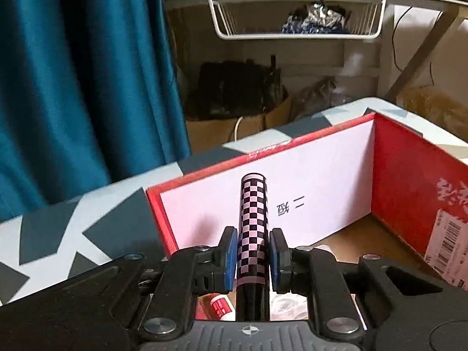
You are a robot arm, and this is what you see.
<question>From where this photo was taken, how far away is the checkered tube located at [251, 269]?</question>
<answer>0.123 m</answer>
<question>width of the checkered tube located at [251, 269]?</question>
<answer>0.013 m</answer>
